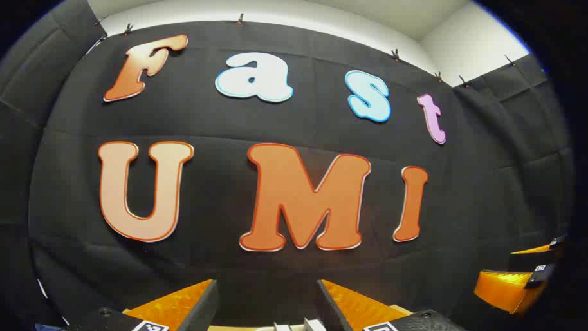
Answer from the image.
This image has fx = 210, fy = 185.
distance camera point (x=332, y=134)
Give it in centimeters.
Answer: 58
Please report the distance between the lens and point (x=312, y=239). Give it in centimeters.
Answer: 53
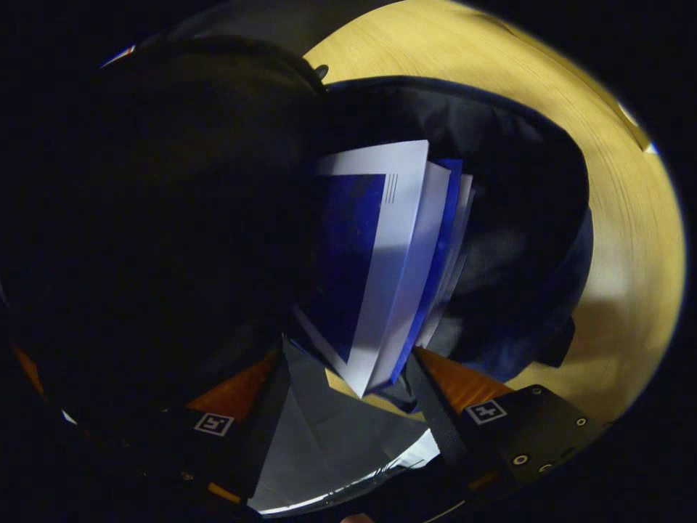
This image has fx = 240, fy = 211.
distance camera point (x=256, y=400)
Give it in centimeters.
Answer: 8
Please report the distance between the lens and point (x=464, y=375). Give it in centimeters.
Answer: 10
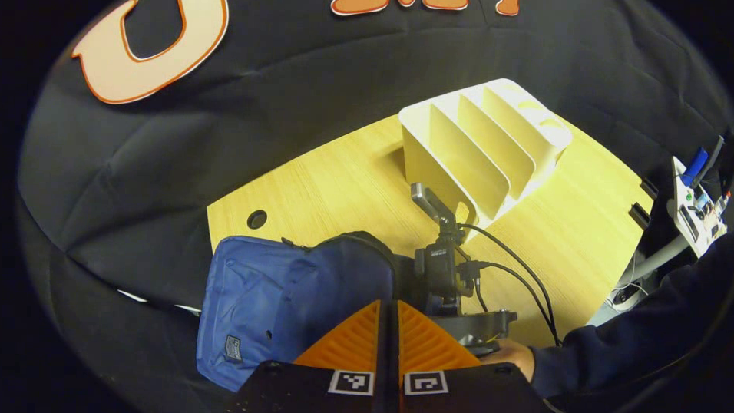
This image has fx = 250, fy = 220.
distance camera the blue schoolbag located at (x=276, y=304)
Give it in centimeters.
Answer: 35
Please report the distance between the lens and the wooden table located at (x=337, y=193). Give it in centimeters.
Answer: 58
